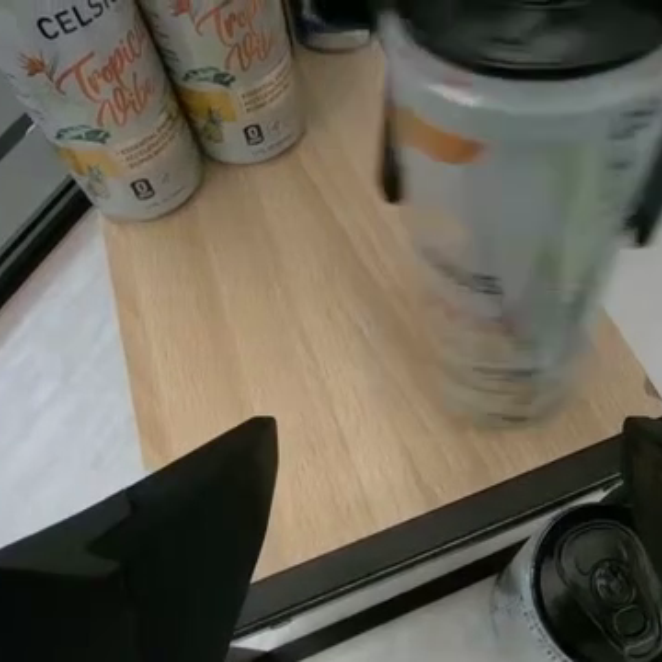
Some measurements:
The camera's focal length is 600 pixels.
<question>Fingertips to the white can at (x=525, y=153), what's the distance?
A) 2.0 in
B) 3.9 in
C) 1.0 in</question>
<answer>A</answer>
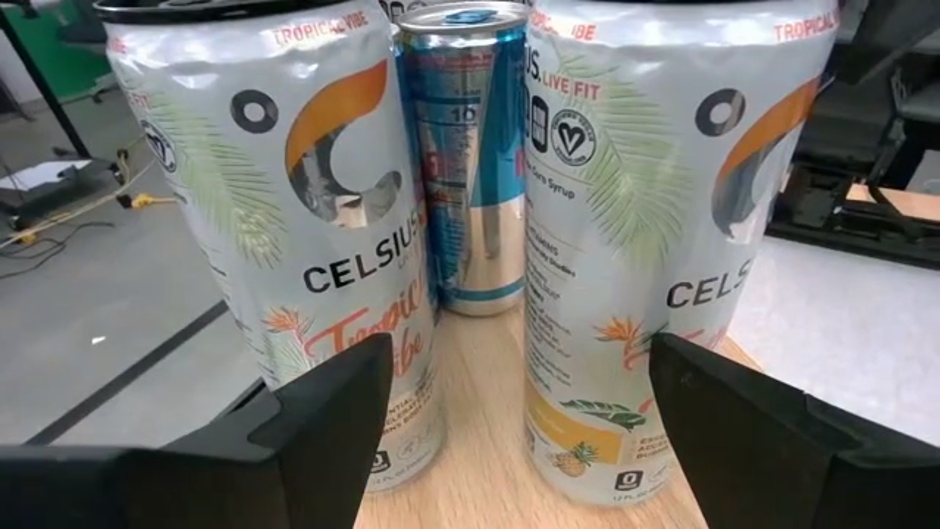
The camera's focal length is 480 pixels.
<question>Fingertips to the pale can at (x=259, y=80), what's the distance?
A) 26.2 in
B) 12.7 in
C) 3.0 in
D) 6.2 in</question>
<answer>C</answer>
